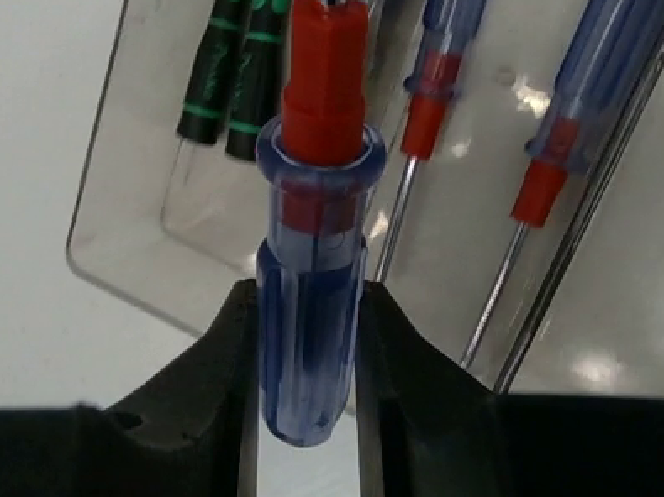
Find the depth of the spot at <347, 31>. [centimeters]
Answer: About 9.5 cm.
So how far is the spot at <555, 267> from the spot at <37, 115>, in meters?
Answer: Roughly 0.241 m.
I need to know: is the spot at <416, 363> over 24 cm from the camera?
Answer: No.
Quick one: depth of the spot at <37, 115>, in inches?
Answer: 12.1 in from the camera.
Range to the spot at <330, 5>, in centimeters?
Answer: It's 9.5 cm away.
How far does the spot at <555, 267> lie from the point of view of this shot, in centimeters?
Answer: The spot at <555, 267> sits about 24.3 cm away.
